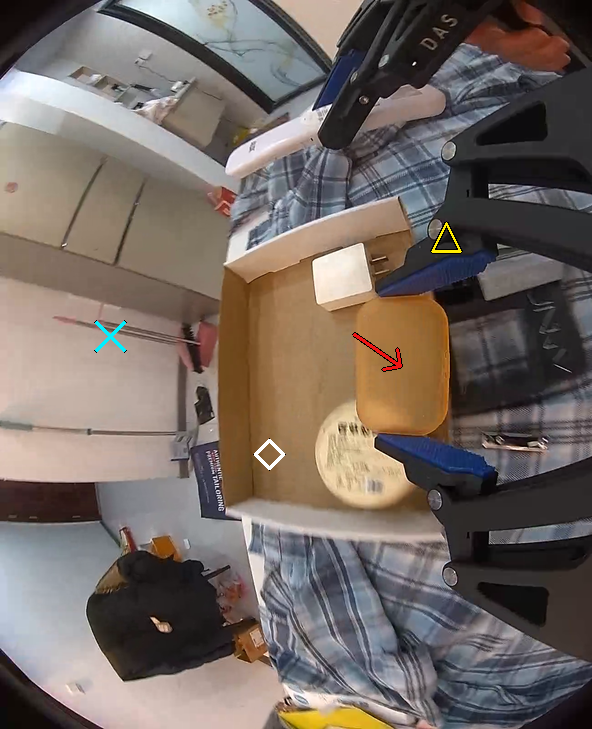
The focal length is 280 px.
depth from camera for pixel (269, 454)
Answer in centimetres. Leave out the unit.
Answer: 24.8
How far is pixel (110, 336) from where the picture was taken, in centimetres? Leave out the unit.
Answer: 119.5
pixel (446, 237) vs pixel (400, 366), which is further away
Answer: pixel (400, 366)
